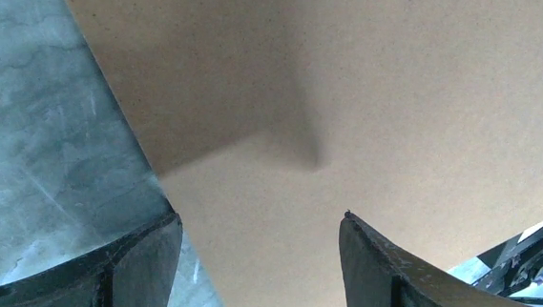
Which is the far one, pixel [335, 287] or pixel [359, 142]?
(A) pixel [335, 287]
(B) pixel [359, 142]
=> A
Kindly provide the distance between pixel [307, 224] and pixel [517, 232].
(A) 12cm
(B) 7cm
(C) 22cm
(D) 38cm
=> C
What depth does the camera see pixel [517, 232] at?
(A) 57cm
(B) 31cm
=> B
What depth would a depth sensor at the camera report for pixel [225, 76]?
(A) 19cm
(B) 12cm
=> B
Give me the depth of pixel [279, 240].
(A) 9cm
(B) 18cm
=> B
Now find how far pixel [335, 287] is from pixel [279, 240].
(A) 5cm
(B) 7cm
=> B
Give the 3D distance separating pixel [359, 142] and pixel [164, 3].
(A) 9cm
(B) 6cm
=> A
